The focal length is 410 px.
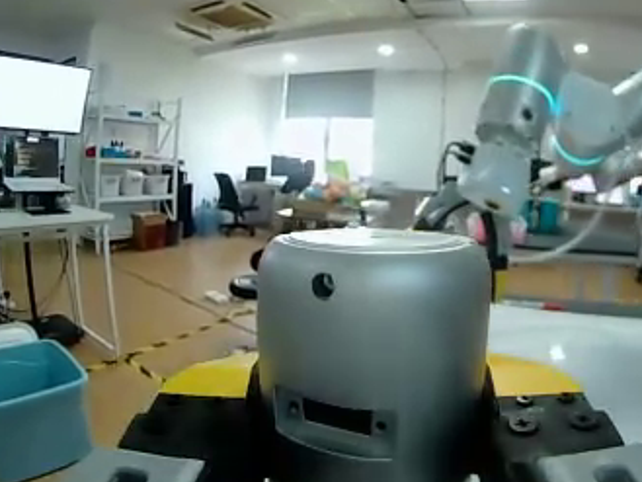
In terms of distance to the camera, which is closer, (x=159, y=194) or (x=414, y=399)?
(x=414, y=399)

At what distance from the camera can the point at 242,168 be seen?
5988 mm

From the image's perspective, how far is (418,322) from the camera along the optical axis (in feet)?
0.24

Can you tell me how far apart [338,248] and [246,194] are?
18.818ft

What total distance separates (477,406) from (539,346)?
0.56 meters

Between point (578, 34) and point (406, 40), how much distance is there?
189.4cm

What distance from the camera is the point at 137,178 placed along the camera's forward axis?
443.6cm

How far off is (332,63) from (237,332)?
3.99 metres

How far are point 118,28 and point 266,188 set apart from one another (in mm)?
2888

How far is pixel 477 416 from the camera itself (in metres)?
0.08

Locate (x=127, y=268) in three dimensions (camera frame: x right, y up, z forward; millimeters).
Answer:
(-1796, -301, 3550)

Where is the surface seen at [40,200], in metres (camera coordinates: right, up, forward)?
(-1.410, 0.141, 1.709)

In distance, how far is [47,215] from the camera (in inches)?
63.23

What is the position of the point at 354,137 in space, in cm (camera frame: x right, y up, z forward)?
(42.8, 136.0, 532.0)

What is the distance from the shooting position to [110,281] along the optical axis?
5.949ft

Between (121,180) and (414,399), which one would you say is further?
(121,180)

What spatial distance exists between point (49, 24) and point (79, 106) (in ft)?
10.97

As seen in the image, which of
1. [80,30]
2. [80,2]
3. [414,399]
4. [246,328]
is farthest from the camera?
[80,30]

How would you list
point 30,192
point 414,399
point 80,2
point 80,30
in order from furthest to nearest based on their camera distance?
point 80,30 > point 80,2 > point 30,192 > point 414,399

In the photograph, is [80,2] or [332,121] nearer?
[80,2]

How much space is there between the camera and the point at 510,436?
6.7cm

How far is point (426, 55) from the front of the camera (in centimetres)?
455.4

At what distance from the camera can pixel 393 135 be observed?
5.10 m
